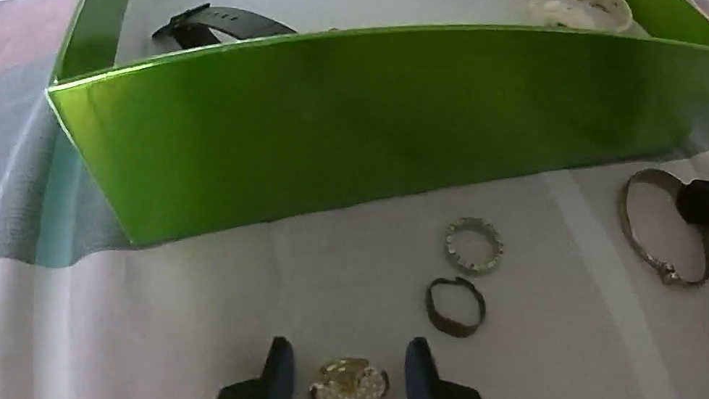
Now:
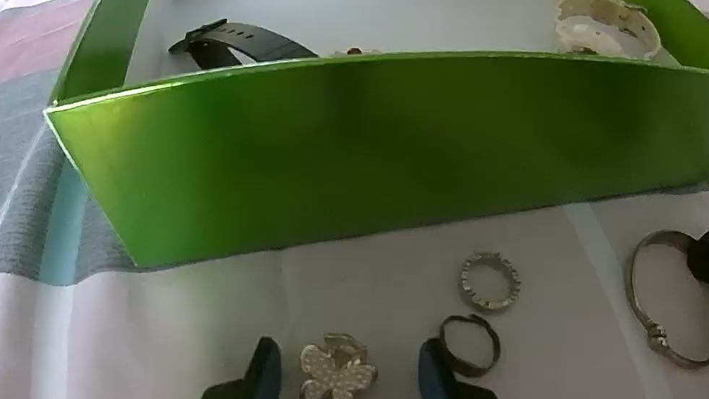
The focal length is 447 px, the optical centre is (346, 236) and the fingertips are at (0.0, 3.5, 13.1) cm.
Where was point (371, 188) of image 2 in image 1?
[356, 159]
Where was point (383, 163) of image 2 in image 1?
[367, 134]
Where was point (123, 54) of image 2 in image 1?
[111, 39]
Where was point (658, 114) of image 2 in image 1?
[631, 85]
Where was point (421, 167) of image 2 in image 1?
[404, 137]
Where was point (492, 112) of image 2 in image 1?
[468, 81]
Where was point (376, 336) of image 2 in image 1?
[368, 306]
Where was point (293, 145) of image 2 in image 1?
[282, 118]
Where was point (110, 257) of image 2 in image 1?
[106, 237]
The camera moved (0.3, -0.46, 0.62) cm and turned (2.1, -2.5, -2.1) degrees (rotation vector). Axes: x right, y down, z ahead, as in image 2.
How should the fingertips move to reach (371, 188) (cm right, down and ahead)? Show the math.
Match in image 1: (356, 159)
Lens distortion: small
With the camera's turn undone = (356, 159) rotated by (-2.1, 2.5, 2.1) degrees = (378, 176)
Shift in y = 176 − 188 = -12 px
Pixels from centre = 176 − 236 = -60 px
Depth = (focal length × move down − pixels from centre × move ahead) ÷ shift = (447 × (-0.46) − (-60) × 0.62) ÷ (-12) = (-205.62 − (-37.2)) ÷ (-12) = -168.42 ÷ (-12) = 14.0 cm
Right of the camera = (x − centre x) × depth ÷ focal length = (371 − 346) × 14.0 ÷ 447 = 0.8 cm
Down from the camera = (y − centre y) × depth ÷ focal length = (188 − 236) × 14.0 ÷ 447 = -1.5 cm
From the fingertips = (right, down, depth) − fingertips = (0.8, -1.5, 14.0) − (0.0, 3.5, 13.1) = (0.8, -5.0, 0.9) cm
Between the fingers? no
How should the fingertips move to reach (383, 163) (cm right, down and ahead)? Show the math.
Match in image 1: (367, 134)
Lens distortion: too large to triangulate
Depth ≈ 12.5 cm
Right of the camera = (x − centre x) × depth ÷ focal length = (383 − 346) × 12.5 ÷ 447 = 1.0 cm
Down from the camera = (y − centre y) × depth ÷ focal length = (163 − 236) × 12.5 ÷ 447 = -2.0 cm
From the fingertips = (right, down, depth) − fingertips = (1.0, -2.0, 12.5) − (0.0, 3.5, 13.1) = (1.0, -5.5, -0.6) cm
Between the fingers? no
